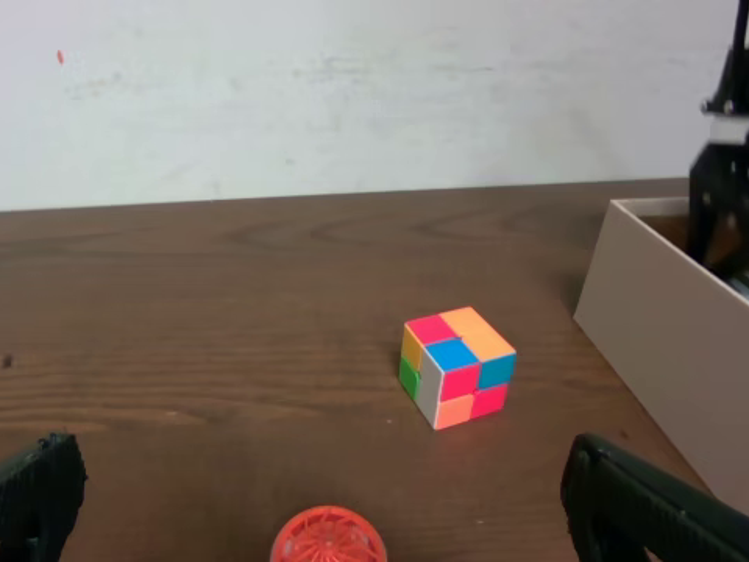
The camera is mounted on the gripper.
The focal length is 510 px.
Operator: Would you say the multicoloured cube at [457, 358] is left or right of the gripper?
a) left
b) right
Robot: b)
Operator: Alignment to the orange round toy at [330, 536], two components please: lateral and vertical.
a) right: 0.8 centimetres and down: 13.2 centimetres
b) right: 0.8 centimetres and up: 13.2 centimetres
Robot: a)
Operator: Distance from the jaw tips to the multicoloured cube at [457, 358] along the approach axis?
a) 65.3 centimetres
b) 33.5 centimetres
c) 17.2 centimetres
Robot: c)
Operator: How far must I push the gripper forward so the fingertips line up with the orange round toy at [330, 536]?
a) 8.4 centimetres
b) 5.8 centimetres
Robot: a)
